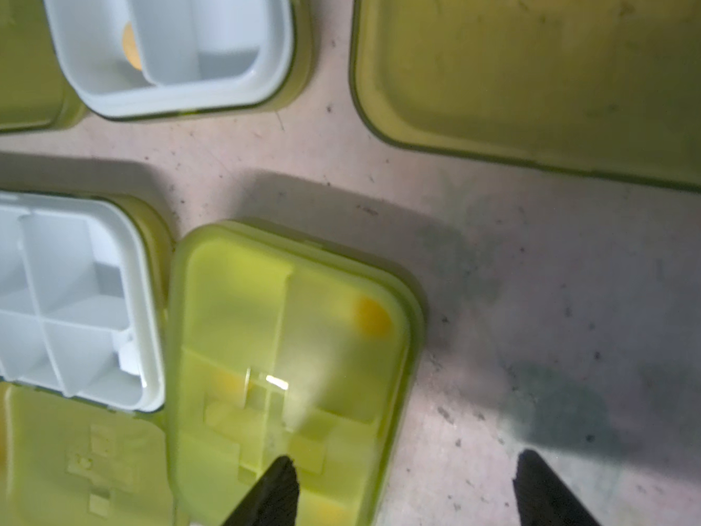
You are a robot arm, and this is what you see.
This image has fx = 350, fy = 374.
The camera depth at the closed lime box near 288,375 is 10.5 cm.
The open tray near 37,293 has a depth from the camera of 12.9 cm.
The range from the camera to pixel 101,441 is 16.2 cm.
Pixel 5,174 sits 14.9 cm from the camera.
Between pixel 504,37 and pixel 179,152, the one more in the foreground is pixel 504,37.
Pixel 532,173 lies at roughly 8.1 cm from the camera.
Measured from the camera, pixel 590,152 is 7.5 cm away.
